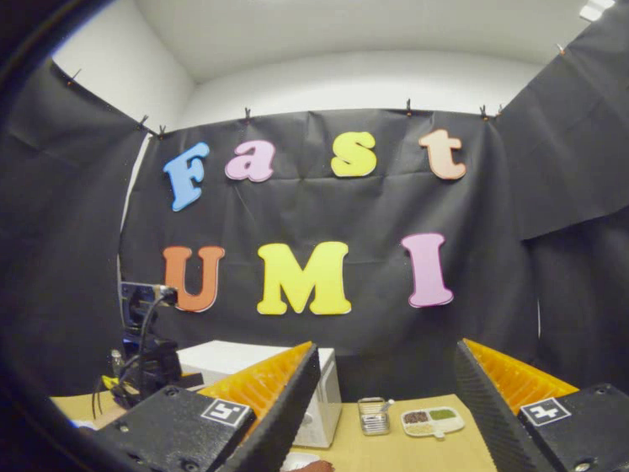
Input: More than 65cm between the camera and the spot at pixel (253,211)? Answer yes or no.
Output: Yes.
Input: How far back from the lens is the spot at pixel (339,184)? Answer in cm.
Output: About 109.5cm.
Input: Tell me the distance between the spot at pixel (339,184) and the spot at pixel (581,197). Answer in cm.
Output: About 92.9cm.
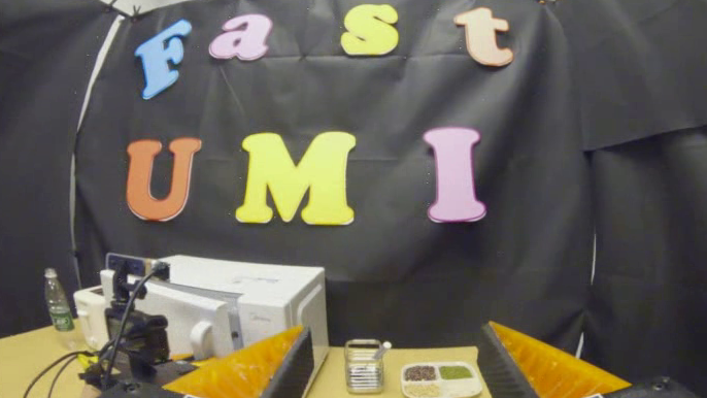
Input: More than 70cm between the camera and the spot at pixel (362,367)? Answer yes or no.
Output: No.
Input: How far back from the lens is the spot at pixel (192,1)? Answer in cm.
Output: About 106.3cm.
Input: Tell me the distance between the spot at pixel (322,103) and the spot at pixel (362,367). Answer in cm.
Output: About 82.4cm.
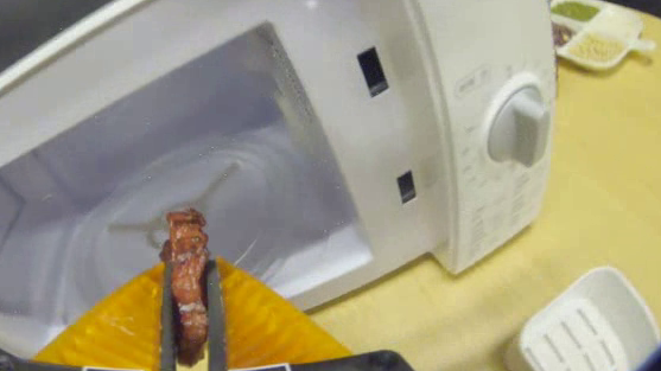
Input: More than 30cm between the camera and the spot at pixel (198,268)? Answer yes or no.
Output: No.
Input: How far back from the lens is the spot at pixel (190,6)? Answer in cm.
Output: About 10.5cm.
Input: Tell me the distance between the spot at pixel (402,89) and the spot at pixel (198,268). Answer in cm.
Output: About 11.1cm.
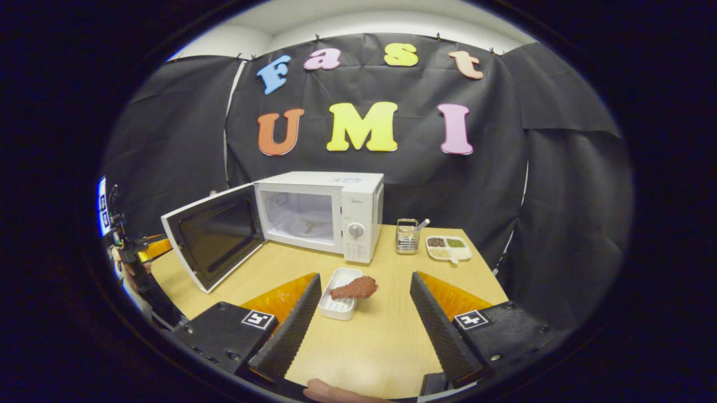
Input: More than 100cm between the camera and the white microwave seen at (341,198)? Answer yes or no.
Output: No.
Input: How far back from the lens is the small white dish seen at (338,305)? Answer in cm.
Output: About 32.0cm.
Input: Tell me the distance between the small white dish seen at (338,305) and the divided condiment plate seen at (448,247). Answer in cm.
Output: About 43.2cm.
